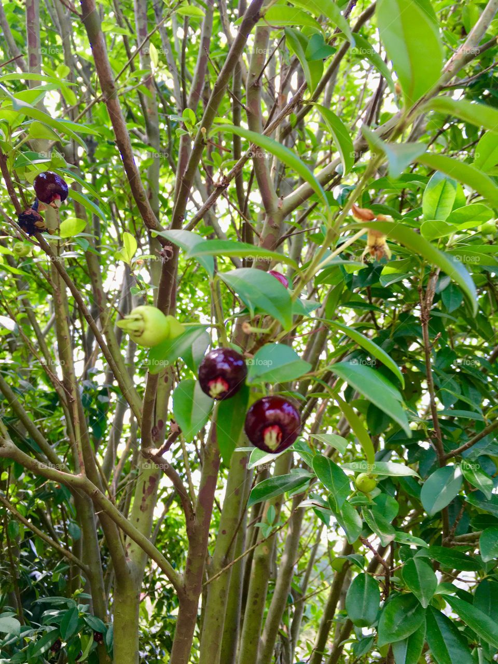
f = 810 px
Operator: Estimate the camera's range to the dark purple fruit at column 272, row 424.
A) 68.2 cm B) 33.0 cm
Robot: B
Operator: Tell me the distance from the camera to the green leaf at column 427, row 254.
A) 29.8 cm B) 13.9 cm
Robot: A
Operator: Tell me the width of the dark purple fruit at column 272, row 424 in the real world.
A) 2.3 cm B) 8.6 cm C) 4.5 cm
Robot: A
